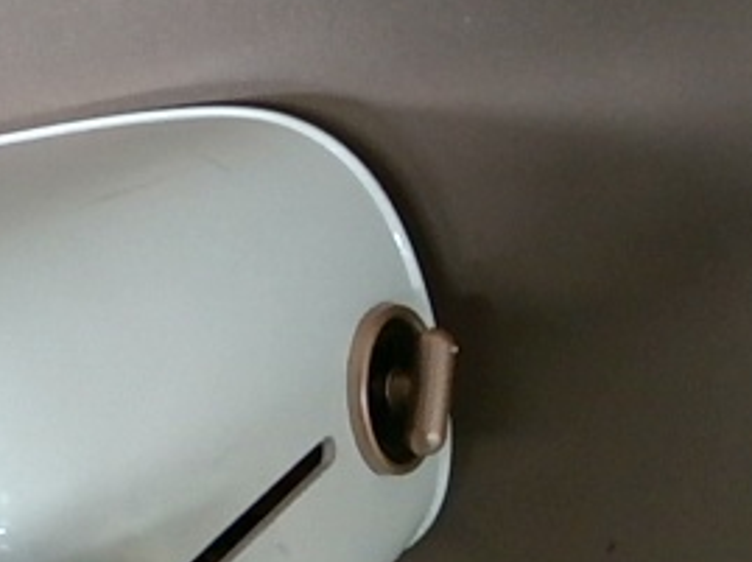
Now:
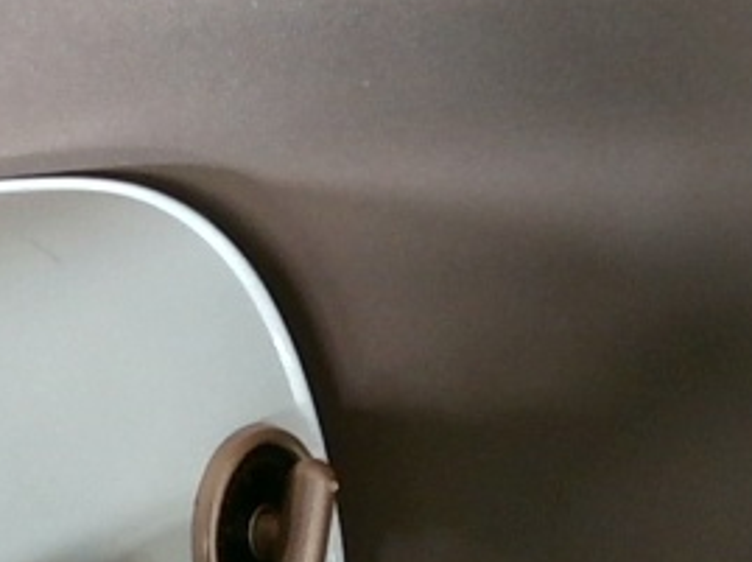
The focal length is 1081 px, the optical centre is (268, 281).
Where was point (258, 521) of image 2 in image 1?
[392, 381]
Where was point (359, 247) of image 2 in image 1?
[459, 157]
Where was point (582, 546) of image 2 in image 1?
[650, 397]
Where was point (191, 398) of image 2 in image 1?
[339, 280]
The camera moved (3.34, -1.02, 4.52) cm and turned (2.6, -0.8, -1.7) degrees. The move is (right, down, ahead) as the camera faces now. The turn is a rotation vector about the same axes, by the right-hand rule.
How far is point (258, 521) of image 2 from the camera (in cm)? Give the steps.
In image 1: (392, 381)
Lens distortion: small
Without the rotation = (392, 381) rotated by (-2.6, 0.8, 1.7) degrees = (404, 435)
Disparity in x = 404 - 258 = 146 px
Pixels from centre = 404 - 268 = 136 px
Depth = (focal length · move right - pixels from centre · move ahead) / disparity = (1081 · 3.34 - 136 · 4.52) / 146 = (3610.54 - 614.72) / 146 = 2995.82 / 146 = 20.5 cm
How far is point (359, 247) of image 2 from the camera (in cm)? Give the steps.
In image 1: (459, 157)
Lens distortion: small
Without the rotation = (459, 157) rotated by (-2.6, 0.8, 1.7) degrees = (477, 212)
Disparity in x = 477 - 359 = 118 px
Pixels from centre = 477 - 268 = 209 px
Depth = (focal length · move right - pixels from centre · move ahead) / disparity = (1081 · 3.34 - 209 · 4.52) / 118 = (3610.54 - 944.68) / 118 = 2665.86 / 118 = 22.6 cm
